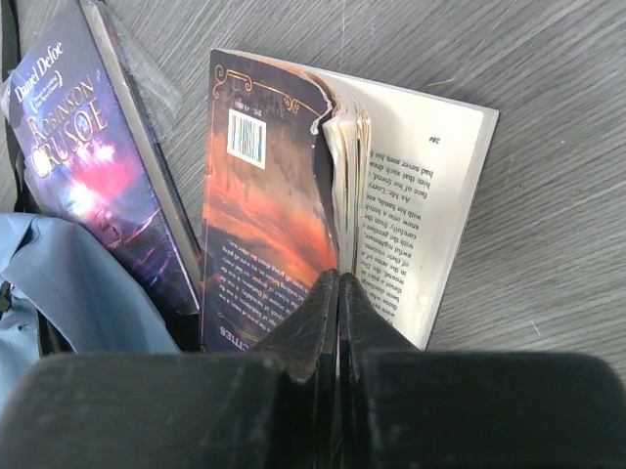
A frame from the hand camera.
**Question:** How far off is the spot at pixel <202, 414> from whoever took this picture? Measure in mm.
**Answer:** 32

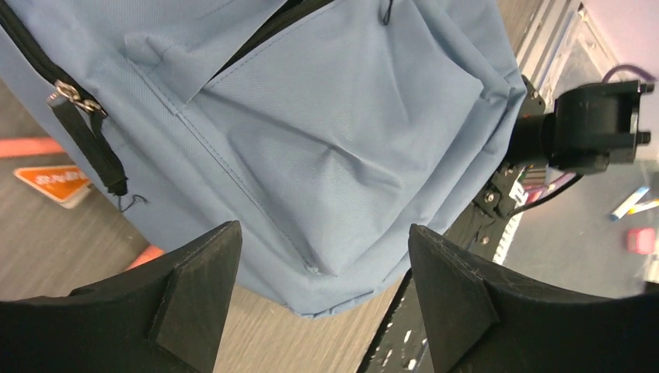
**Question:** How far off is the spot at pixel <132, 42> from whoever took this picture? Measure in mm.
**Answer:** 168

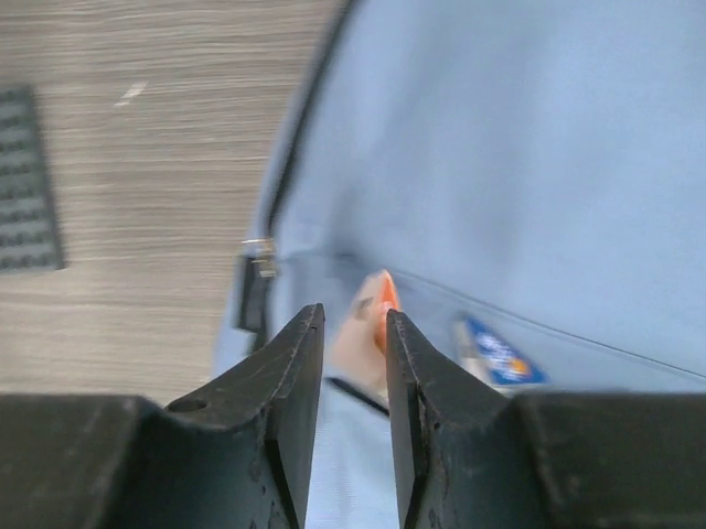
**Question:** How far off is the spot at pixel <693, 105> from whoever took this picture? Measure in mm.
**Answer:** 187

